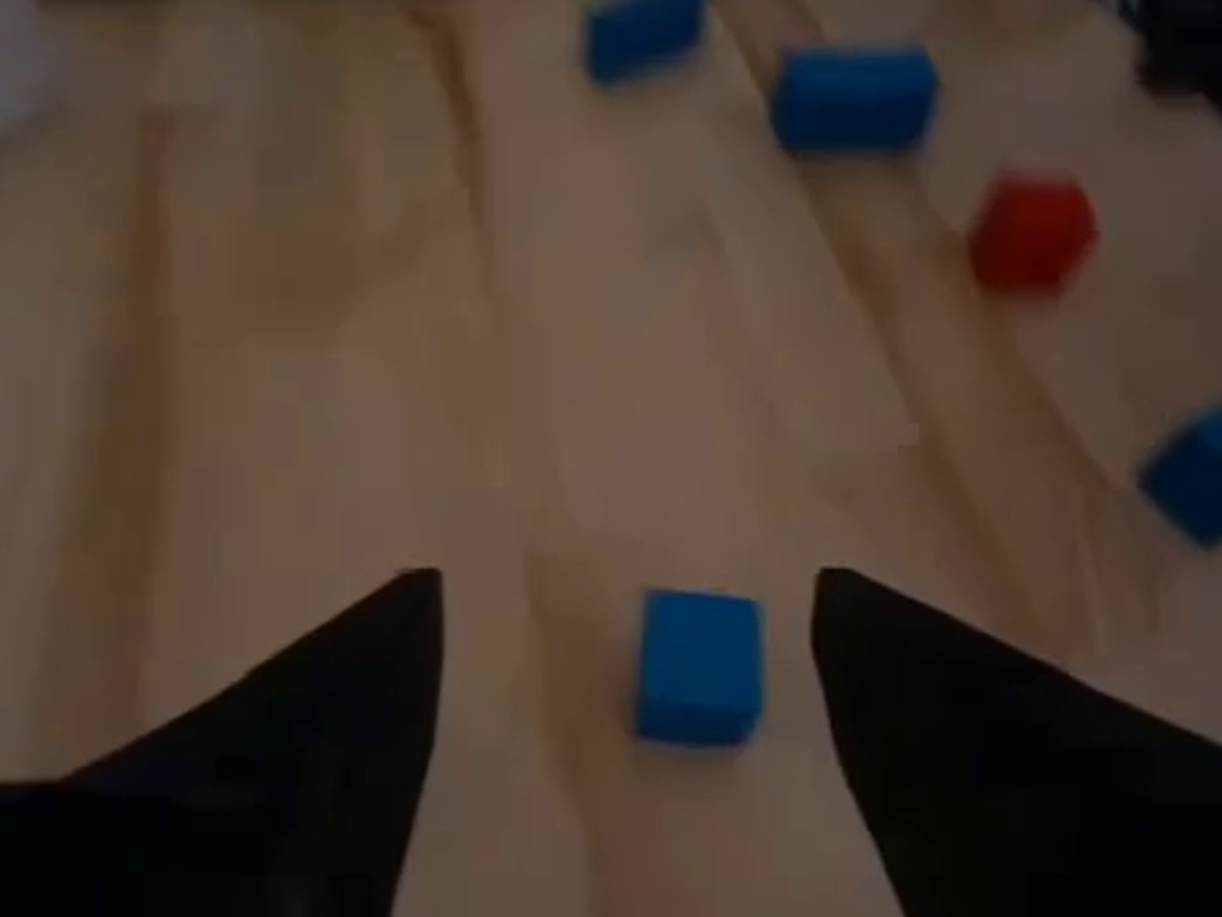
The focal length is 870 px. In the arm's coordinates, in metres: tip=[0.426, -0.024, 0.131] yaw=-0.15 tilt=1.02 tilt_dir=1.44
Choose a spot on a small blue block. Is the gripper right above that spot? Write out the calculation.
Small blue block: pixel (700, 666)
Where the gripper would land: (618, 874)
Error right in the picture ≈ 0.020 m
Error up in the picture ≈ 0.038 m
Picture right, in the arm's axes = (cos(yaw), sin(yaw)) = (cos(-0.15), sin(-0.15)) = (0.989, -0.149)
Picture up, in the arm's axes = (-sin(yaw), cos(yaw)) = (0.149, 0.989)
Move = error right × picture right + error up × picture up = 0.020 × (0.989, -0.149) + 0.038 × (0.149, 0.989) = (0.025, 0.035) m
Goal = tip + move = (0.426, -0.024) + (0.025, 0.035) = (0.451, 0.011) m
Length of the move = √(0.025² + 0.035²) = 0.043 m
Lined up (within 0.02 m)? 0.043 ≥ 0.02, so no
